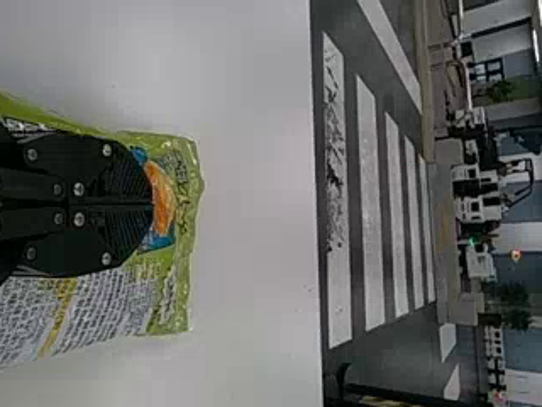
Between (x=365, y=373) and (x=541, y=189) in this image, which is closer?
(x=365, y=373)

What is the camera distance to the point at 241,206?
0.44m

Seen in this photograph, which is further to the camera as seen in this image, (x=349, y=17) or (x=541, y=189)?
(x=541, y=189)

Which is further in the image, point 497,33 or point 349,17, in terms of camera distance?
point 497,33

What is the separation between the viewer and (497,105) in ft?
41.27

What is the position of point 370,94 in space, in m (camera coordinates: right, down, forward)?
(0.982, -1.088, 3.658)

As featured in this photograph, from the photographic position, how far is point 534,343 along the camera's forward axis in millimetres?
11555

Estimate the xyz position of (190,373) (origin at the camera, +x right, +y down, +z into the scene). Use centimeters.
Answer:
(-7.6, 16.1, 34.6)

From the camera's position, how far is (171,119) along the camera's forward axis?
0.36 meters

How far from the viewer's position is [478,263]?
795.3 centimetres

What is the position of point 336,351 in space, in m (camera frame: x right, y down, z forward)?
(0.432, 0.987, 2.449)

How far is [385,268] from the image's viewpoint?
3.55 meters

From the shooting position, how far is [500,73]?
12.49 meters

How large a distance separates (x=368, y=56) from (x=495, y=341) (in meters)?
12.06

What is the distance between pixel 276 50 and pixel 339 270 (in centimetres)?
222.6

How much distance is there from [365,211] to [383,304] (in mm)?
921

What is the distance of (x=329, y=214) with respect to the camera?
2.54 metres

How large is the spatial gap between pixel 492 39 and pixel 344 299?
45.280 ft

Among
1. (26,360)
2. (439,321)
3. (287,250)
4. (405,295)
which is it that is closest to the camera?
(26,360)

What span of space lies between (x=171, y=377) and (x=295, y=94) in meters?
0.44

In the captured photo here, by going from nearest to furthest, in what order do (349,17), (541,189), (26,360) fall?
(26,360)
(349,17)
(541,189)

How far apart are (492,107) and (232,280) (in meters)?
14.83

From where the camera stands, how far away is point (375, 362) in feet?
10.14
